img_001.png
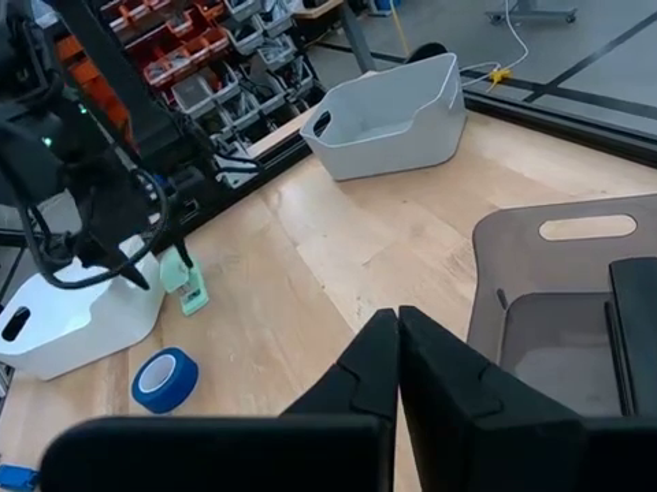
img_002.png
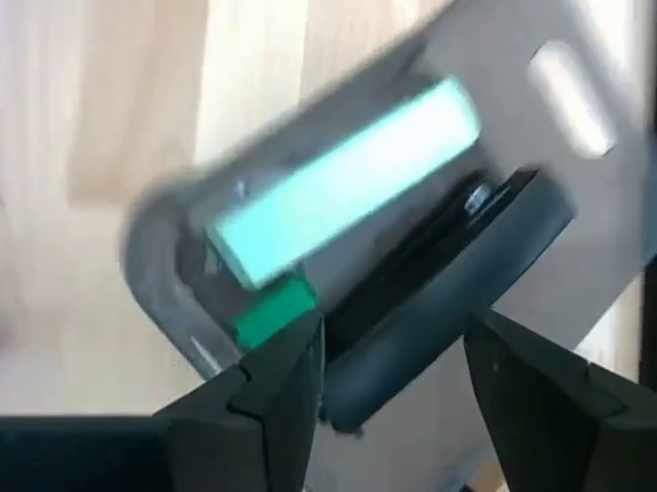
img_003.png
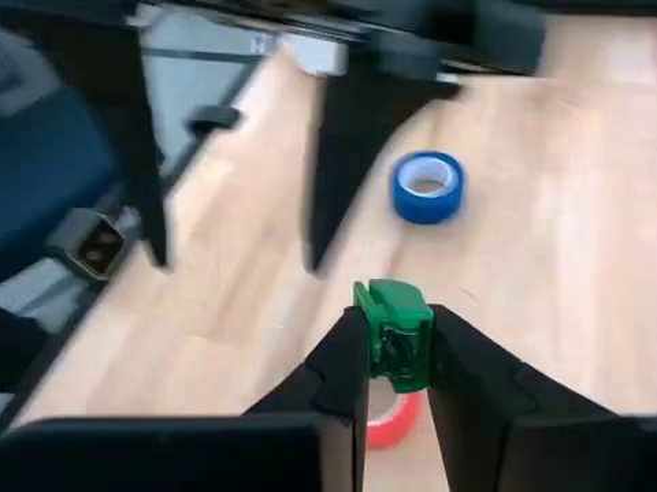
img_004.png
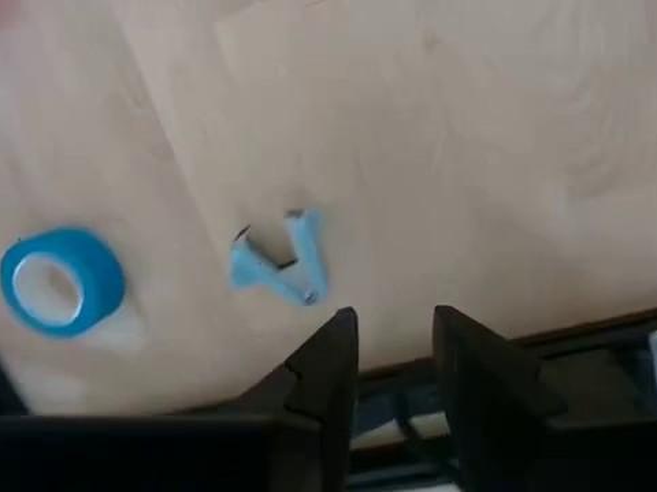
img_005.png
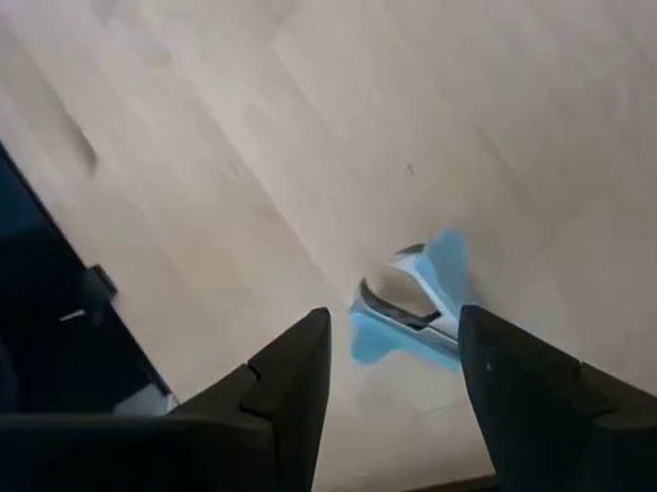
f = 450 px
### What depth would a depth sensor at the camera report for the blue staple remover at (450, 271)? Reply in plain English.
Close to 0.155 m.

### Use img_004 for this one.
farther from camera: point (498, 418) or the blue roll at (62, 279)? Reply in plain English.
The blue roll at (62, 279) is further.

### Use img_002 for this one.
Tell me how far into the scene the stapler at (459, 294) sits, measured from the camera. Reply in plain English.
The stapler at (459, 294) sits about 0.182 m away.

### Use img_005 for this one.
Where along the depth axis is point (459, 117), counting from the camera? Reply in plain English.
0.146 m from the camera.

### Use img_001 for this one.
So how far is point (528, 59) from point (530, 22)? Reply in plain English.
Best guess: 0.533 m.

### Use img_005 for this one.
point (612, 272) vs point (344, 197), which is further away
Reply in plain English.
That's point (344, 197).

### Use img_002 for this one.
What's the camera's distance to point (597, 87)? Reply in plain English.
That's 0.291 m.

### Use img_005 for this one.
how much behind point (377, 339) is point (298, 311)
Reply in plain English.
Roughly 0.047 m.

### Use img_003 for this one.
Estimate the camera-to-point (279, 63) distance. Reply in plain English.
Depth: 0.529 m.

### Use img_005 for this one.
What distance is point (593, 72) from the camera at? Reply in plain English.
The depth is 0.121 m.

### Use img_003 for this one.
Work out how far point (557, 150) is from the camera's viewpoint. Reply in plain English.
Depth: 0.377 m.

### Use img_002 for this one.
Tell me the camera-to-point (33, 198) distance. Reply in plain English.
It's 0.185 m away.

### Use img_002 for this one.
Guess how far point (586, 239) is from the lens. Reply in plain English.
Approximately 0.281 m.

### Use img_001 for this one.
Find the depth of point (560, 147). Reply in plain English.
0.450 m, roughly.

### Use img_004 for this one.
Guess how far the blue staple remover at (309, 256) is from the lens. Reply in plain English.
Roughly 0.228 m.

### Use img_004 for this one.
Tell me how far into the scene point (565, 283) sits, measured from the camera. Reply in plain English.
Maybe 0.221 m.

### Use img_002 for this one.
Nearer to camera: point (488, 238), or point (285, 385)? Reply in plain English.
Point (285, 385) sits closer.

